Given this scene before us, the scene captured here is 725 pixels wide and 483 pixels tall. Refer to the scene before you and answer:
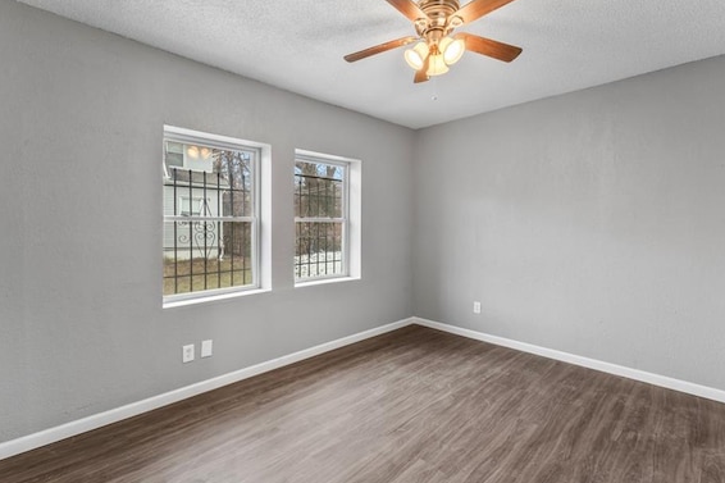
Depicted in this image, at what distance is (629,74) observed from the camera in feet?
10.2

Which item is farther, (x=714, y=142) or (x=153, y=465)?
(x=714, y=142)

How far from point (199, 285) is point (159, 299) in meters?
0.41

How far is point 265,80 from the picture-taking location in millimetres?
3151

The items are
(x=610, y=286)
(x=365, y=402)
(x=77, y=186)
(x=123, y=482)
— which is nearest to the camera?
(x=123, y=482)

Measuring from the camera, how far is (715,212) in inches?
111

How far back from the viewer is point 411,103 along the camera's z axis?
3.77 m

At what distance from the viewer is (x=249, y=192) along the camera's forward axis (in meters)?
3.36

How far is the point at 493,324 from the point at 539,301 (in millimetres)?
589

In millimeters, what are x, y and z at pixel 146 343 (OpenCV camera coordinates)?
(-1544, 730, 2602)

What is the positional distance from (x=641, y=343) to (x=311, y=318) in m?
2.95

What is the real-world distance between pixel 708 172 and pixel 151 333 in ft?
14.3

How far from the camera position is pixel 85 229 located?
233 centimetres

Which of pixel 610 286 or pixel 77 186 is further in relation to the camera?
pixel 610 286

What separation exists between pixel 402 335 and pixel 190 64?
11.5ft

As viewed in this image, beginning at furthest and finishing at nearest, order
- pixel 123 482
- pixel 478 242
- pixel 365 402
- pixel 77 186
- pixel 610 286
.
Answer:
pixel 478 242
pixel 610 286
pixel 365 402
pixel 77 186
pixel 123 482

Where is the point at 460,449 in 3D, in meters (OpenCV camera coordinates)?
(0.59, 1.24, 2.23)

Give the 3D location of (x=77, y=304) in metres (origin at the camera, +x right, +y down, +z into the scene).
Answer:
(-1.81, 0.40, 2.30)

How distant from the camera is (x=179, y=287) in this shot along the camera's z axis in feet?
9.61

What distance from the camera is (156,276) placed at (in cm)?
265

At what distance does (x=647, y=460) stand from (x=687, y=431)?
0.56m

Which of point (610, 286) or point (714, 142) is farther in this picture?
point (610, 286)

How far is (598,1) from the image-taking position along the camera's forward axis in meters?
2.06
